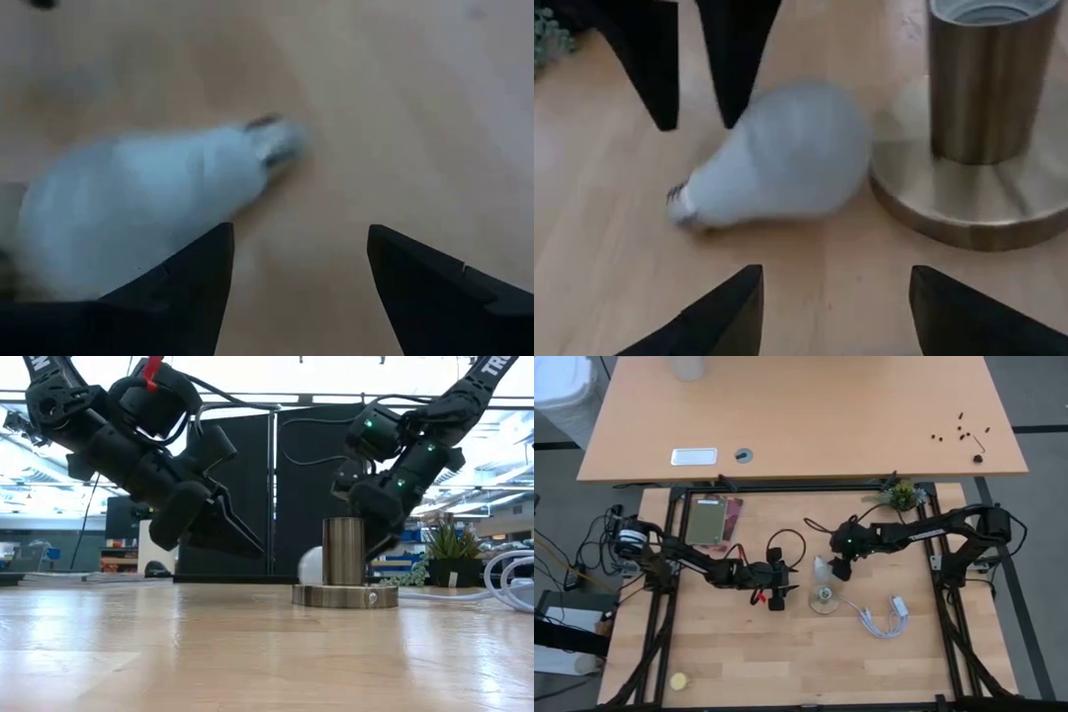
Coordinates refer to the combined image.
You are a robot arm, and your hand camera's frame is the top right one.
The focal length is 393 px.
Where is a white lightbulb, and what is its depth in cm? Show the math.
Pixel: (771, 156)
Endpoints: (761, 91), (775, 218)
Apparent size = √((775 - 761)² + (218 - 91)²) = 128 px
Real size ≈ 5.6 cm
Distance from the camera = focal length · real size / apparent size = 393 · 5.6 / 128 = 17.2 cm
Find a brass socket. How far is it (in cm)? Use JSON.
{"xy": [990, 76], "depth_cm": 12.5}
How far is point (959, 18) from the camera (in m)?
0.125
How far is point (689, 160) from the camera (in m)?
0.240
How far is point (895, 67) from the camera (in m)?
0.235
